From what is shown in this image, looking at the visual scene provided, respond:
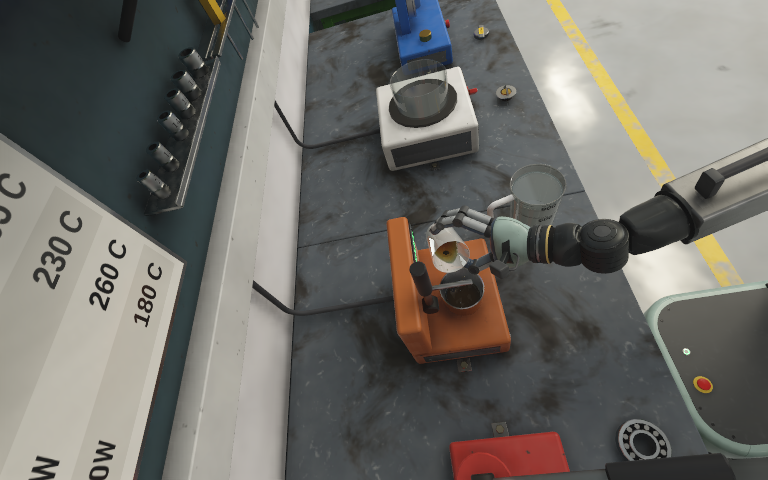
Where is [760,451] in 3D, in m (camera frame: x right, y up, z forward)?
(1.023, -0.575, 1.027)

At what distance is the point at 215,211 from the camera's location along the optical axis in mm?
635

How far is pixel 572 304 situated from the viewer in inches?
28.92

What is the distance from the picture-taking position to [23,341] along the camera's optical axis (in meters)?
0.317

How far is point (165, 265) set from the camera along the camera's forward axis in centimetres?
49.2

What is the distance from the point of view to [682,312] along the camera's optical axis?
1.240 m

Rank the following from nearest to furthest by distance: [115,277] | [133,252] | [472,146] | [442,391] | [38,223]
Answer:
[38,223], [115,277], [133,252], [442,391], [472,146]

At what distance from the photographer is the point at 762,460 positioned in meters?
1.205

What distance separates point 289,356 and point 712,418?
3.955 ft

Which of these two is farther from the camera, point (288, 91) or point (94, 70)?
point (288, 91)

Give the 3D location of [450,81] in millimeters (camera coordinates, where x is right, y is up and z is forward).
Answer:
(176, 420, 1000)

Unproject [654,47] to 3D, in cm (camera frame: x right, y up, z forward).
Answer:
(158.8, 113.0, 221.8)

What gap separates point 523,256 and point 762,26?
2722 millimetres

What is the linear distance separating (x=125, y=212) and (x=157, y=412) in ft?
0.786

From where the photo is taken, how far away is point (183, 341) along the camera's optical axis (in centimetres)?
50.5

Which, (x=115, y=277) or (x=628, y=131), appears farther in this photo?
(x=628, y=131)

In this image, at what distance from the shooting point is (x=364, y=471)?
0.672 metres

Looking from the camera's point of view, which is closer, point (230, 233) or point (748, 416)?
point (230, 233)

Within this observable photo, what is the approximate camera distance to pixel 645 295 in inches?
60.52

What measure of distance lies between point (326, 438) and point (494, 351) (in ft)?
1.169

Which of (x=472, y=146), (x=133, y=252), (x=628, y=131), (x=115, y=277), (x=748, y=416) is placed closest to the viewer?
(x=115, y=277)

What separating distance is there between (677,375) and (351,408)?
105.5 cm

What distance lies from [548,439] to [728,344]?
3.195ft
